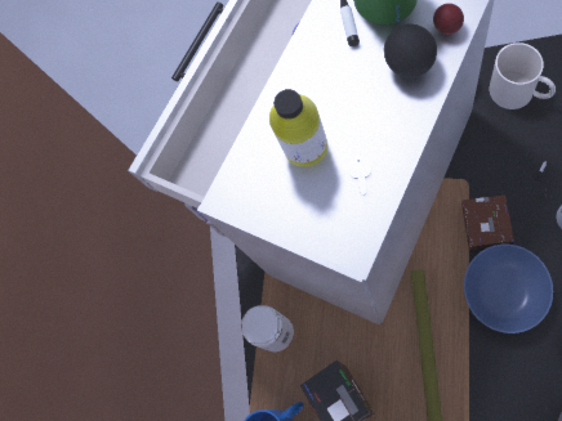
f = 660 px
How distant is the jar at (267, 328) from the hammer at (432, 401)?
30.0 cm

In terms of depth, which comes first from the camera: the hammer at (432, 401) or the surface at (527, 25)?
The hammer at (432, 401)

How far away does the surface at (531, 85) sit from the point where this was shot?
114.4 cm

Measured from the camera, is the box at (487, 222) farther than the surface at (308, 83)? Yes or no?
Yes

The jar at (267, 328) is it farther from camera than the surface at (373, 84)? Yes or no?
Yes

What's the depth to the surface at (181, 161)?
93.4 cm

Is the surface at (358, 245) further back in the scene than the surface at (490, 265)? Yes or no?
No

